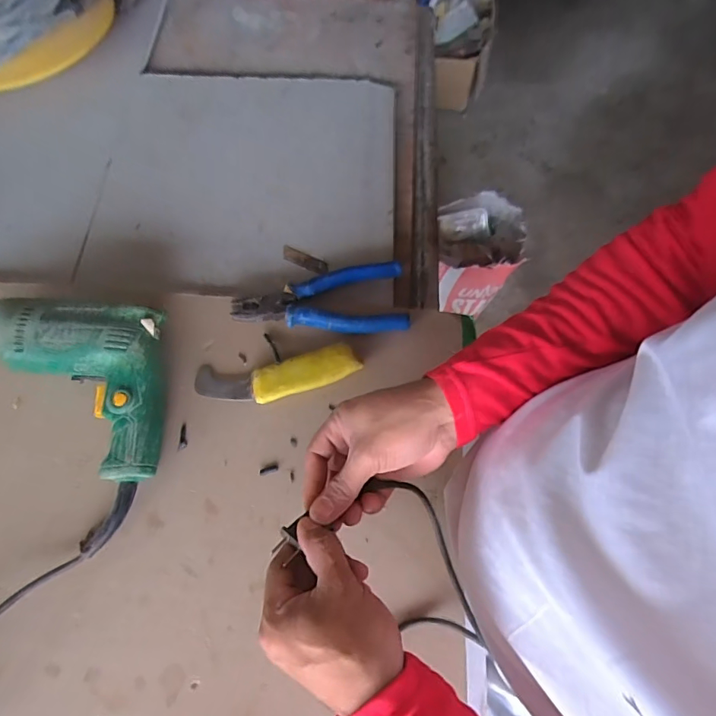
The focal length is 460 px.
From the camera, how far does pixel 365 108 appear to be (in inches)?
24.70

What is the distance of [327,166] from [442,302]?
0.620m

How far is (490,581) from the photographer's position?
0.293 m

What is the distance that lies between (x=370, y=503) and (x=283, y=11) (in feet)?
2.485

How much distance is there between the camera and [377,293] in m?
0.518

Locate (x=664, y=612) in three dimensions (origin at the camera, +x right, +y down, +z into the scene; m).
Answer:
(0.123, 0.102, 0.186)

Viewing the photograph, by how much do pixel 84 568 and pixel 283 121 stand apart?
544 mm

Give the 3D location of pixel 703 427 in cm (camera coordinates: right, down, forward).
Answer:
(14.1, 2.8, 18.9)

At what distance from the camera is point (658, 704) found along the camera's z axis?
0.166 m

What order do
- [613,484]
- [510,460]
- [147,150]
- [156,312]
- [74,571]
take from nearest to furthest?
[613,484], [510,460], [74,571], [156,312], [147,150]

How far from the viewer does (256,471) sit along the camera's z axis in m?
0.438

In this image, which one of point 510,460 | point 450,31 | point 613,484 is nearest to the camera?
point 613,484

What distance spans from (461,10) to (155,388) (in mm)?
1910

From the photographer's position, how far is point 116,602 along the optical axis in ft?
1.290

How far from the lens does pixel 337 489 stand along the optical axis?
0.328 m

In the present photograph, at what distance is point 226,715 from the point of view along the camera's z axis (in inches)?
14.38

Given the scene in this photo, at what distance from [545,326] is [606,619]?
188 mm

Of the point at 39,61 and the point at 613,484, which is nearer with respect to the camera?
the point at 613,484

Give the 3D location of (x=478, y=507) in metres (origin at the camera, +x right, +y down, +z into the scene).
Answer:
(0.084, 0.104, 0.322)

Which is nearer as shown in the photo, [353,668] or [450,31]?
[353,668]

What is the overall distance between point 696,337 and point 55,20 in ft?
2.580

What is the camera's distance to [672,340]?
21.9 cm
